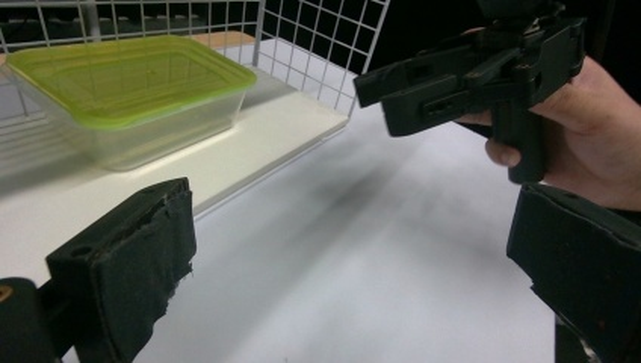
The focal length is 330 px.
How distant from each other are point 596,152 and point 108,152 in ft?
1.04

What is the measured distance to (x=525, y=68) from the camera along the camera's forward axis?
16.4 centimetres

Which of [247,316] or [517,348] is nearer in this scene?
[247,316]

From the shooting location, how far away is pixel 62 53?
9.66 inches

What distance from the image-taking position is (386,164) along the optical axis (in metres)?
0.36

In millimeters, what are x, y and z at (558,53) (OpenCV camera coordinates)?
(128, -69, 175)

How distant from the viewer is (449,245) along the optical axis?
0.928ft

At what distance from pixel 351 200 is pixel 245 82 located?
0.14 metres

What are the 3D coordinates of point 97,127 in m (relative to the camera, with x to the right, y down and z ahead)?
(-0.131, -0.032, 0.192)

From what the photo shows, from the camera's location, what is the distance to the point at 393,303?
223 mm

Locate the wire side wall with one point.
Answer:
[325,46]

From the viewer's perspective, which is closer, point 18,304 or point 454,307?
point 18,304

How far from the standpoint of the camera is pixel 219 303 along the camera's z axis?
0.633ft

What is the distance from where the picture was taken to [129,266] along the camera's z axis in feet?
0.20

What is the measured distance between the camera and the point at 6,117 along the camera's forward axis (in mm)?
244

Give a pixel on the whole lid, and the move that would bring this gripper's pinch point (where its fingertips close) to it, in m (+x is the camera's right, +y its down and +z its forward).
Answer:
(129, 74), offset (-0.180, -0.103, 0.177)

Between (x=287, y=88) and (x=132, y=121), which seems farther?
(x=287, y=88)

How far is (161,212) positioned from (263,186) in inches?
8.16

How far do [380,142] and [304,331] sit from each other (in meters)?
0.25
